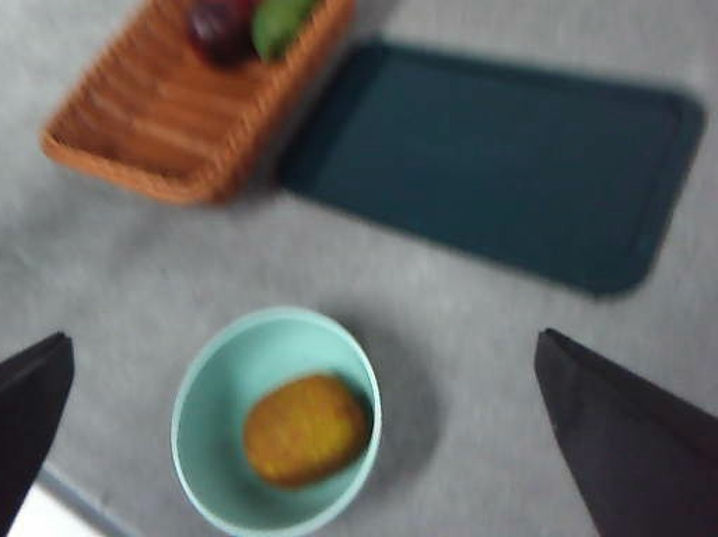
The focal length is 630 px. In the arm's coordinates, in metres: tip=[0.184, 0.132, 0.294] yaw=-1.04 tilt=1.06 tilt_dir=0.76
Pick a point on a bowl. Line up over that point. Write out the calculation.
Bowl: pixel (212, 452)
Spot straight below the gripper: below the picture
Error right in the picture ~ -0.148 m
Error up in the picture ~ 0.054 m
Picture right, in the arm's axes = (cos(yaw), sin(yaw)) = (cos(-1.04), sin(-1.04)) = (0.506, -0.862)
Picture up, in the arm's axes = (-sin(yaw), cos(yaw)) = (0.862, 0.506)
Move = error right * picture right + error up * picture up = -0.148 * (0.506, -0.862) + 0.054 * (0.862, 0.506) = (-0.028, 0.155) m
New position = tip + move = (0.184, 0.132) + (-0.028, 0.155) = (0.156, 0.287) m
Length of the move = sqrt((-0.028)**2 + 0.155**2) = 0.158 m
Lined up before moving (within 0.02 m)? 0.158 >= 0.02, so no
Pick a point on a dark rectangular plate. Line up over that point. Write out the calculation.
Dark rectangular plate: pixel (501, 160)
Spot straight below the gripper: below the picture
Error right in the picture ~ 0.049 m
Error up in the picture ~ 0.236 m
Picture right, in the arm's axes = (cos(yaw), sin(yaw)) = (cos(-1.04), sin(-1.04)) = (0.506, -0.862)
Picture up, in the arm's axes = (-sin(yaw), cos(yaw)) = (0.862, 0.506)
Move = error right * picture right + error up * picture up = 0.049 * (0.506, -0.862) + 0.236 * (0.862, 0.506) = (0.228, 0.077) m
New position = tip + move = (0.184, 0.132) + (0.228, 0.077) = (0.412, 0.209) m
Length of the move = sqrt(0.228**2 + 0.077**2) = 0.241 m
Lined up before moving (within 0.02 m)? 0.241 >= 0.02, so no
